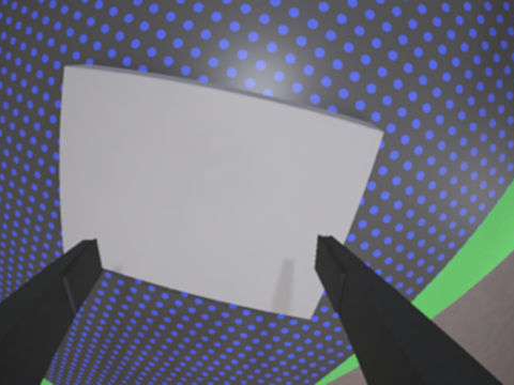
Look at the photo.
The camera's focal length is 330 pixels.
Prompt: Is the box @ column 208, row 184 beyond where the jaws end up after a 3 inches advance along their pointing direction? Answer yes or no.
Response: No.

Prompt: Would moving the gripper 4 inches in its pointing direction leave it still before the point at column 216, row 257? Answer yes or no.
Response: No.

Prompt: nearest to the jaws — the point at column 110, row 172 or the point at column 255, row 360?
Response: The point at column 110, row 172.

